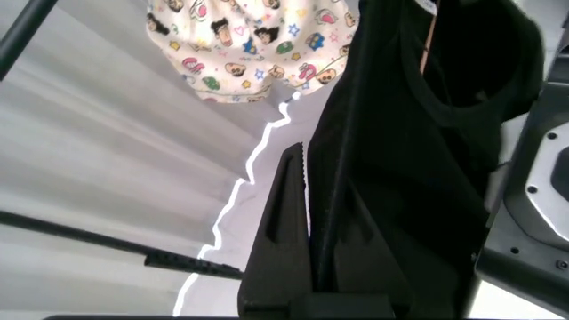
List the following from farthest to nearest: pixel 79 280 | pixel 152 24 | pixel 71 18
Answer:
pixel 79 280 → pixel 71 18 → pixel 152 24

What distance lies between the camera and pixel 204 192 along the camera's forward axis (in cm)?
159.9

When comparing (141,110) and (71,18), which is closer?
(71,18)

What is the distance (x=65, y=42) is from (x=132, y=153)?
0.492 meters

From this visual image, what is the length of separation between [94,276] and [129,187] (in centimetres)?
44.1

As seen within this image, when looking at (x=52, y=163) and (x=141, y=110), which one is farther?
(x=141, y=110)

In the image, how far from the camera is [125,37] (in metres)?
1.151

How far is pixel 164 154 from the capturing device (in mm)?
1396

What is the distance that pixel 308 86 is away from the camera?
0.804 metres

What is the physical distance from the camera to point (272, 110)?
68.53 inches

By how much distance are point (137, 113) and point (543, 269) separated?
1377 millimetres

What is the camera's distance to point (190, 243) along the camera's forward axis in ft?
5.158

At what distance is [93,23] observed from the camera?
1.064 metres

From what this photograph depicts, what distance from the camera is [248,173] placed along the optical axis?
1716 millimetres

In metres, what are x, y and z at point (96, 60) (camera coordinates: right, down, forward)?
(-0.728, -0.404, 1.114)

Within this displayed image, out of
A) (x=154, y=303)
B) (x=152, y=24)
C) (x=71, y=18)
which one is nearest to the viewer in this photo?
(x=152, y=24)

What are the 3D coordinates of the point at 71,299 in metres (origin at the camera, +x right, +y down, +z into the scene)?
(-0.925, 0.597, 1.251)

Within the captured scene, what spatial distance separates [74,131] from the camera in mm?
1132

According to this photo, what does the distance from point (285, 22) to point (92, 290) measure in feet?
4.675

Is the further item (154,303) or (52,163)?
(154,303)

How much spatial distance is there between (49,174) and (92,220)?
0.258 m

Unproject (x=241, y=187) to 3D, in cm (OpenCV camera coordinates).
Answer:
(-23.9, 14.2, 170.8)

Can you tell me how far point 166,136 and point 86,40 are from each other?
1.619 feet
